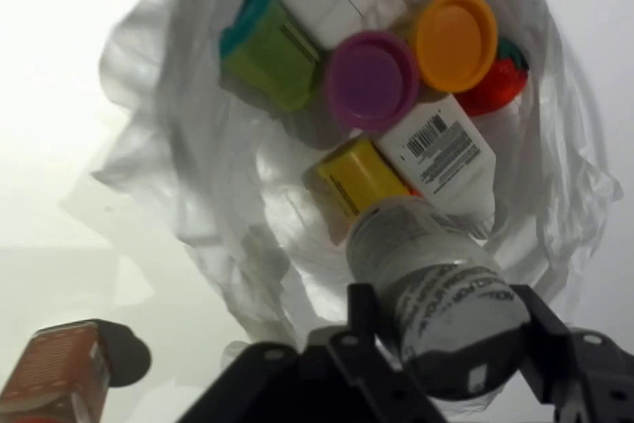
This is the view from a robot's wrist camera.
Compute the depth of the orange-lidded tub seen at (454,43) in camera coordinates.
27.1 cm.
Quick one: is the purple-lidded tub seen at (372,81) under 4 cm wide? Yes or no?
No.
